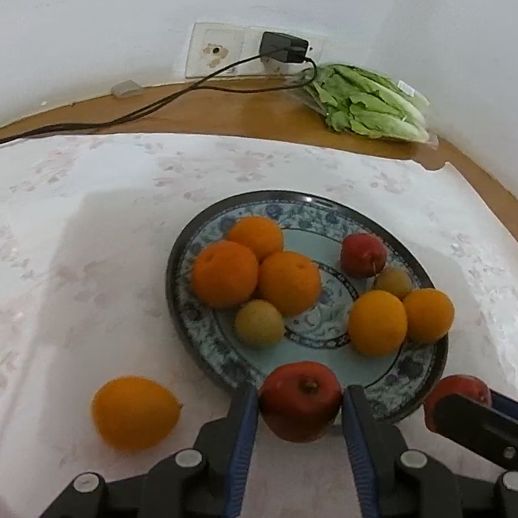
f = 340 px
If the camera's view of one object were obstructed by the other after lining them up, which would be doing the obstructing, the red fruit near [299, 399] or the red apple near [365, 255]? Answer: The red fruit
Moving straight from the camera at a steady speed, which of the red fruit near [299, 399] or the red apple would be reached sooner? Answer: The red fruit
